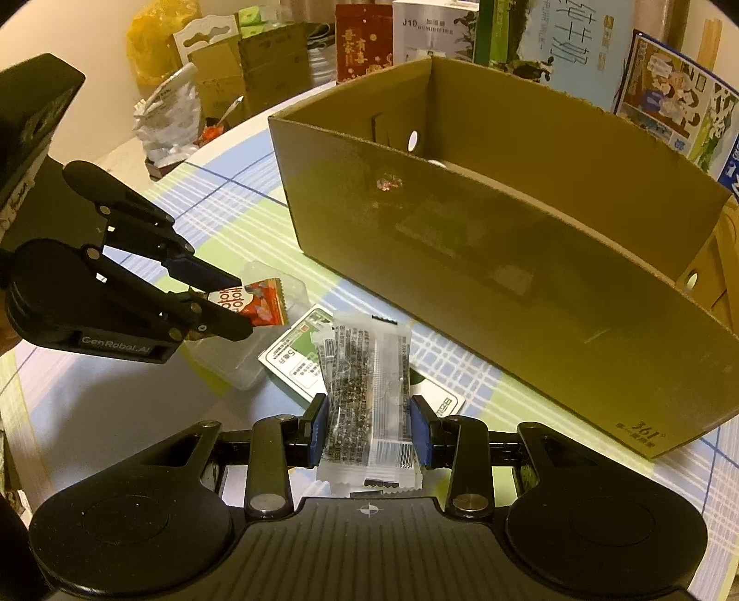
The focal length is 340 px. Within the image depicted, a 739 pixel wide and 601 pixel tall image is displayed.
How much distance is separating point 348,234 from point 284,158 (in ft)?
0.223

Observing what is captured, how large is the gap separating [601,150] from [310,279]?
0.289 m

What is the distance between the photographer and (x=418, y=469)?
0.117 m

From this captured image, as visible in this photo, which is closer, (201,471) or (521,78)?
(201,471)

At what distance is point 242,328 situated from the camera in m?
0.189

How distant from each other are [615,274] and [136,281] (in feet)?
0.655

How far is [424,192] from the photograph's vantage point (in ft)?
0.514

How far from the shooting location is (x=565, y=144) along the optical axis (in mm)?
257

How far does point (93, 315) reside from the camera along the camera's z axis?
0.326 ft

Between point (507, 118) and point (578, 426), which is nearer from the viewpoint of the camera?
point (578, 426)

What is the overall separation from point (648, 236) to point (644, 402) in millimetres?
209

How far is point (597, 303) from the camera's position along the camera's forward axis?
0.433ft

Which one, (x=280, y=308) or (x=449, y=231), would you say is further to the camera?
(x=280, y=308)

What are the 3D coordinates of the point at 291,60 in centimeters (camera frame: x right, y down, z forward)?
(-28.8, -98.3, 101.6)

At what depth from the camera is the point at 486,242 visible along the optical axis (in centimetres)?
15.4

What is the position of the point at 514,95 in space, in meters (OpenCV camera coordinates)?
(0.138, -0.212, 0.253)

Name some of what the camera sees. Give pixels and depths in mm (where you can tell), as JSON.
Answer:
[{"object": "red packet", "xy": [258, 305], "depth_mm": 207}, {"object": "crumpled foil bag", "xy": [170, 124], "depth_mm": 872}, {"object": "yellow bag", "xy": [156, 41]}]

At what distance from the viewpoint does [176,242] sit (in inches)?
7.12
